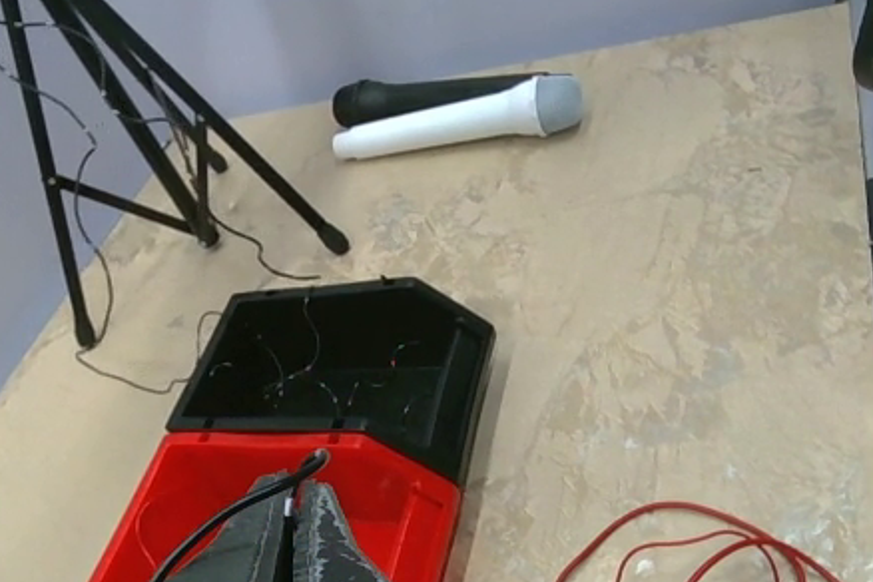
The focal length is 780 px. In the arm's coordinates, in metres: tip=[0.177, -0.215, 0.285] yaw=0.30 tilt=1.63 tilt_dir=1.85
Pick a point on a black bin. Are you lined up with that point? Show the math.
Black bin: pixel (385, 359)
Where the gripper would land if lowered straight down: below the picture
Offset right in the picture ≈ -0.061 m
Offset up in the picture ≈ 0.305 m
Picture right, in the arm's axes = (cos(yaw), sin(yaw)) = (cos(0.30), sin(0.30)) = (0.955, 0.296)
Picture up, in the arm's axes = (-sin(yaw), cos(yaw)) = (-0.296, 0.955)
Move = offset right × picture right + offset up × picture up = -0.061 × (0.955, 0.296) + 0.305 × (-0.296, 0.955) = (-0.149, 0.273) m
Target = tip + move = (0.177, -0.215) + (-0.149, 0.273) = (0.028, 0.058) m
Distance to move = √((-0.149)² + 0.273²) = 0.311 m
Lined up (within 0.02 m)? 0.311 ≥ 0.02, so no
